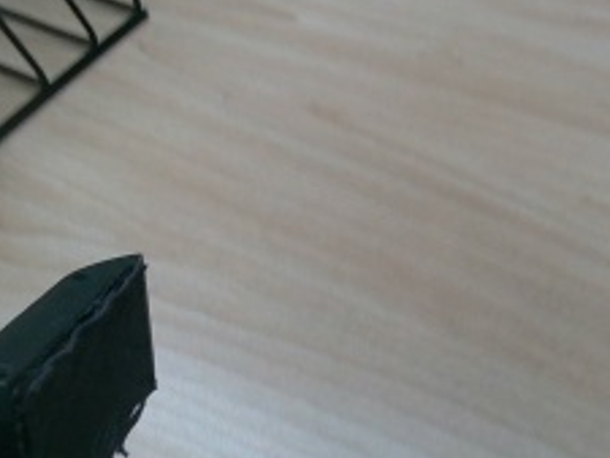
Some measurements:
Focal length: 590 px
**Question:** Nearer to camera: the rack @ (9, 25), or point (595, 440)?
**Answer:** Going with point (595, 440).

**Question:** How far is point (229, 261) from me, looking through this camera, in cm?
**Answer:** Looks like 20.7 centimeters.

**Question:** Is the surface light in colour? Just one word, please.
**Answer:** Yes

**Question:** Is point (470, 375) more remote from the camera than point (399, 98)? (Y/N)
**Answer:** N

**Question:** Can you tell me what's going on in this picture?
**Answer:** A pale, wood-grained surface fills most of the view, and it looks a little blurry. A black wire rack or basket pokes in at the top left corner. At the lower left is a dark, blocky piece with frayed edges, probably part of the gripper.

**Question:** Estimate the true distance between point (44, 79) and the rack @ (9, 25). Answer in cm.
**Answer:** approx 5.2 centimeters

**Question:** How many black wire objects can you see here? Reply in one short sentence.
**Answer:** There is one black wire object.

